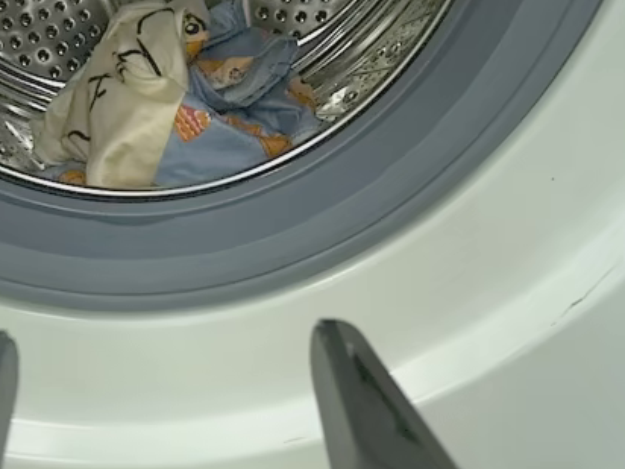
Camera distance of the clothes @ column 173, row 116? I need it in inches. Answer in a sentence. The clothes @ column 173, row 116 has a depth from the camera of 14.1 in.
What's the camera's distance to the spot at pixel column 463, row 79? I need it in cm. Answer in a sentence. Seen from the camera, the spot at pixel column 463, row 79 lies at a depth of 26.5 cm.
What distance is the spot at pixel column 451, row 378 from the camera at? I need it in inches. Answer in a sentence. In this image, the depth of the spot at pixel column 451, row 378 is roughly 12.7 in.
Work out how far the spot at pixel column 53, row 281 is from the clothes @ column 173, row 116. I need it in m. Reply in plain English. Straight-line distance, the spot at pixel column 53, row 281 to the clothes @ column 173, row 116: 0.117 m.
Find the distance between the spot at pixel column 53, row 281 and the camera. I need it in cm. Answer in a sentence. From where the picture was taken, the spot at pixel column 53, row 281 is about 27.8 cm away.
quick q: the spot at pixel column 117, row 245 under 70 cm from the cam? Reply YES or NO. YES.
